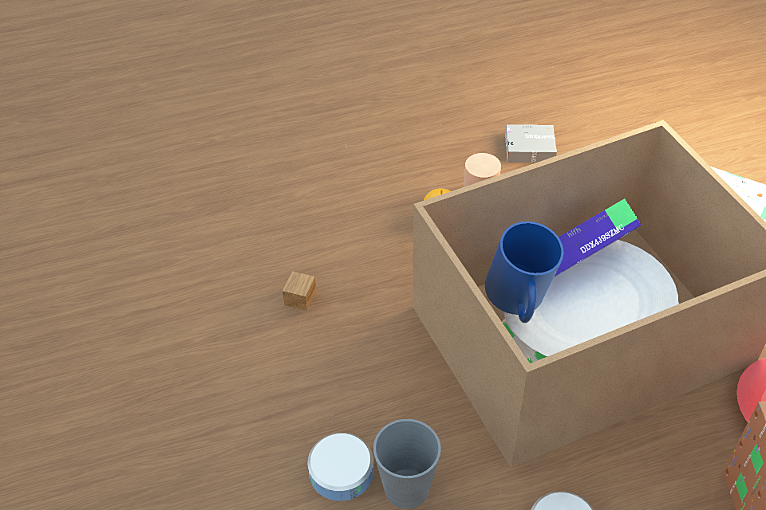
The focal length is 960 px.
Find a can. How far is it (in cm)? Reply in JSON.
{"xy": [341, 466], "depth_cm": 123.2}
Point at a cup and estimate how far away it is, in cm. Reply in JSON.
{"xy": [407, 457], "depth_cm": 124.6}
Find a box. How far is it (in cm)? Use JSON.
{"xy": [530, 143], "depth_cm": 165.1}
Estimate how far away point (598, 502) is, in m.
1.231
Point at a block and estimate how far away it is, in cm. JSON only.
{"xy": [299, 291], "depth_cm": 142.8}
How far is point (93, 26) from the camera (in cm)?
194.3
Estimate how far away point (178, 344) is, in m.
1.409
